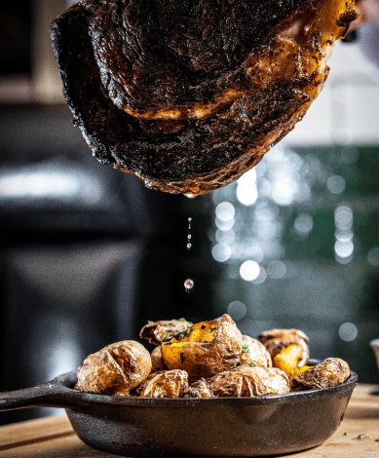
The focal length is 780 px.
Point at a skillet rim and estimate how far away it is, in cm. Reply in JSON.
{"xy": [198, 402], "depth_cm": 42.9}
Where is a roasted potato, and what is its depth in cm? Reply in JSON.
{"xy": [249, 382], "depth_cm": 45.0}
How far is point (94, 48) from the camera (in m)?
0.48
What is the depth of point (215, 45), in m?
0.45
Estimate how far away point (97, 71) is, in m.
0.48
